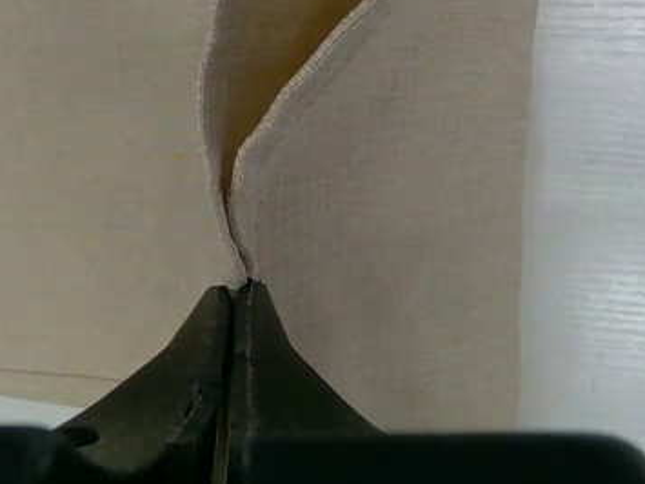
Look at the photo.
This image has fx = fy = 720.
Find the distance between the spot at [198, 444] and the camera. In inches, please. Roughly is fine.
3 inches.
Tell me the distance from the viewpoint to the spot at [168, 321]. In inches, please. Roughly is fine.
11 inches.
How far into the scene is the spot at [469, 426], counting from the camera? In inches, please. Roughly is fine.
10 inches.
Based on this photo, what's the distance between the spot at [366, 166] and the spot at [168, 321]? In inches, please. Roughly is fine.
5 inches.
